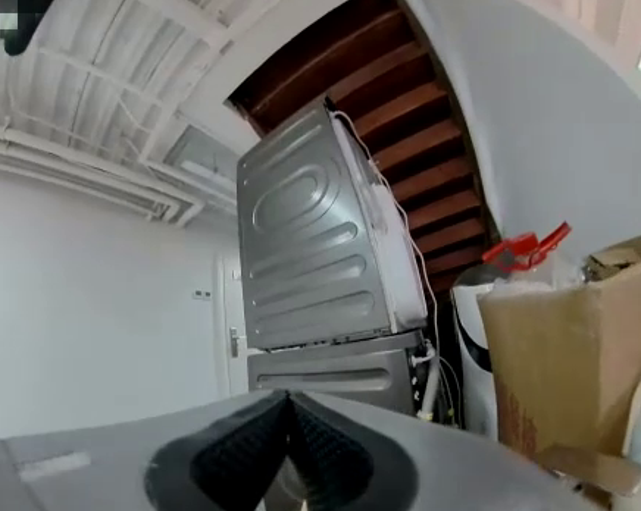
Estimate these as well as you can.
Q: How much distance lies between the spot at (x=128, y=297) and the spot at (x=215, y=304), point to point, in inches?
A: It comes to 35.3in.
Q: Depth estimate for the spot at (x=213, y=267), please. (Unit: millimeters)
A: Around 2322mm.
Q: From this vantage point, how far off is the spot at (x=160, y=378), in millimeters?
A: Looks like 1403mm.
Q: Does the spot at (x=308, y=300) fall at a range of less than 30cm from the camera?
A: nope
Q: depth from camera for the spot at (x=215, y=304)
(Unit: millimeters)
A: Looks like 2161mm.
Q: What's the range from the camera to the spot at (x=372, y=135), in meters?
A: Its depth is about 1.470m.
